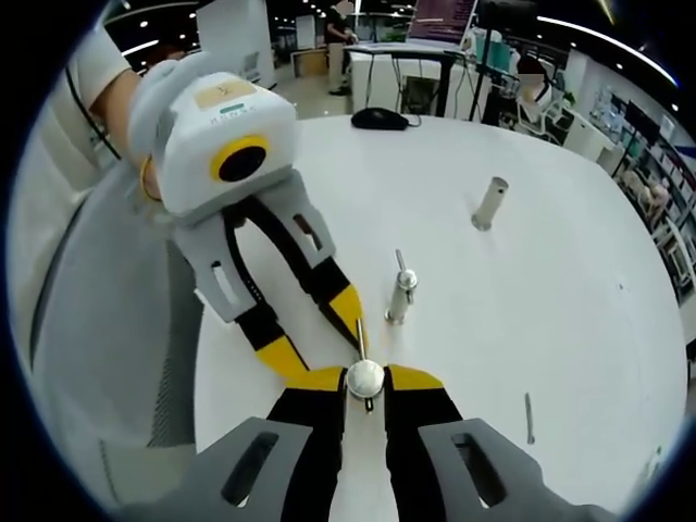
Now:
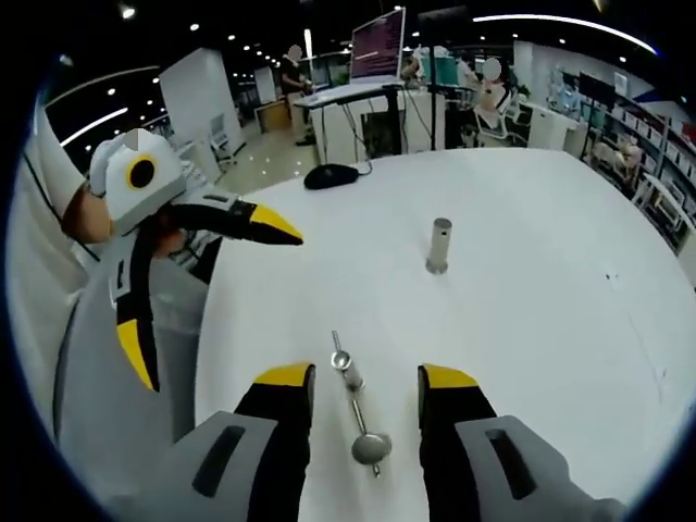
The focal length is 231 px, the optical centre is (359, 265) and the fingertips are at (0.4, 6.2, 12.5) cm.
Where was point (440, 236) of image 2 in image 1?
[495, 194]
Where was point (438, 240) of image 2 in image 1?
[491, 197]
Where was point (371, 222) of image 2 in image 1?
[419, 168]
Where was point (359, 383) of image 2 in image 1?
[401, 316]
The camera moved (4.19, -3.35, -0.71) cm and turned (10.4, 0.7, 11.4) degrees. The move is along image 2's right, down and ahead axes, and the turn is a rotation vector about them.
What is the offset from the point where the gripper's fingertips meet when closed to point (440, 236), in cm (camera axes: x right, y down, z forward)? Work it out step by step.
Match in image 1: (495, 194)
Lens distortion: too large to triangulate
Estimated depth: about 22.2 cm
Right of the camera: about 8.2 cm
Down from the camera: about -2.9 cm
Offset = (right, down, depth) - fingertips = (8.2, -2.9, 22.2) - (0.4, 6.2, 12.5) = (7.8, -9.1, 9.7) cm
Is that point where the fingertips would close? no
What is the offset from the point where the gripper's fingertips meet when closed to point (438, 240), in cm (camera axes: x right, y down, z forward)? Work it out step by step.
Match in image 1: (491, 197)
Lens distortion: too large to triangulate
Estimated depth: about 22.6 cm
Right of the camera: about 8.1 cm
Down from the camera: about -2.6 cm
Offset = (right, down, depth) - fingertips = (8.1, -2.6, 22.6) - (0.4, 6.2, 12.5) = (7.7, -8.8, 10.1) cm
Is that point where the fingertips would close? no
